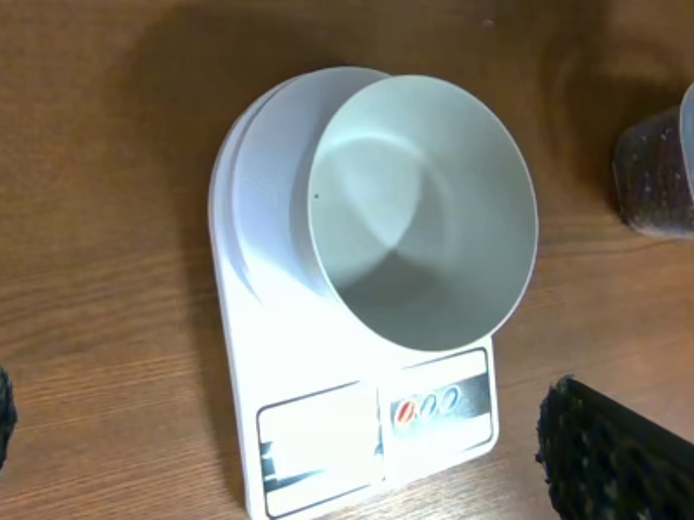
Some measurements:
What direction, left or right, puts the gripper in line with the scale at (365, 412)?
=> right
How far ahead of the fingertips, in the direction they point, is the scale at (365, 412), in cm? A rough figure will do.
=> approx. 14 cm
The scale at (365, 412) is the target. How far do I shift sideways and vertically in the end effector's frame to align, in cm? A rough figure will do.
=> 4 cm right, 15 cm down
